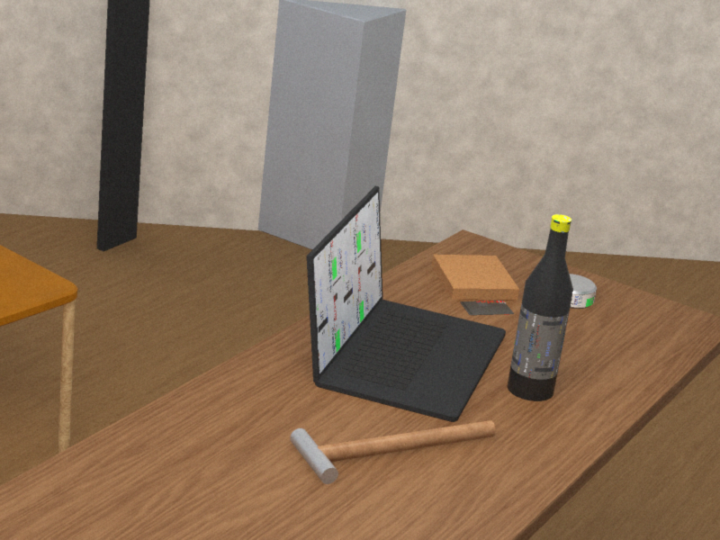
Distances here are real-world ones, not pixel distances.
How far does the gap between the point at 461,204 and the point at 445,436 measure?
9.686 ft

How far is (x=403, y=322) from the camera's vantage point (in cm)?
253.6

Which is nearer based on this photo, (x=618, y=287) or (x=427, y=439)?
(x=427, y=439)

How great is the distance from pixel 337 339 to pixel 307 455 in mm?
329

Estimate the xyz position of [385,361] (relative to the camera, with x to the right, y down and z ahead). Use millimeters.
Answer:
(42, 148, 2400)

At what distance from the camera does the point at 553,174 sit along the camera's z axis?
5079mm

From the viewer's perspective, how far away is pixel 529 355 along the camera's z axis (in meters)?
2.330

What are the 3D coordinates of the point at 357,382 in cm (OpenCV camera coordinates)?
(-0.4, 17.6, 232.5)

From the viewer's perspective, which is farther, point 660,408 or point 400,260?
point 400,260

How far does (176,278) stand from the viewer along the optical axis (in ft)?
15.217

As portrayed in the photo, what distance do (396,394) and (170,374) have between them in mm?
1861

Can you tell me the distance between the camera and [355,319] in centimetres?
246.9

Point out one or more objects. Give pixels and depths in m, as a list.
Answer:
- card (486, 308): 2.657 m
- laptop (385, 332): 2.494 m

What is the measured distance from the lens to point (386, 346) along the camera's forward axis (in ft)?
8.033

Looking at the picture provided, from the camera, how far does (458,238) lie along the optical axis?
294.2 centimetres

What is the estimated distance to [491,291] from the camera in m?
2.686

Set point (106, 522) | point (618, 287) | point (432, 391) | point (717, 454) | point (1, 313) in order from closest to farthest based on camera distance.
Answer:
point (106, 522) → point (432, 391) → point (618, 287) → point (1, 313) → point (717, 454)

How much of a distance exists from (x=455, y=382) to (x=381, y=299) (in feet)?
0.988
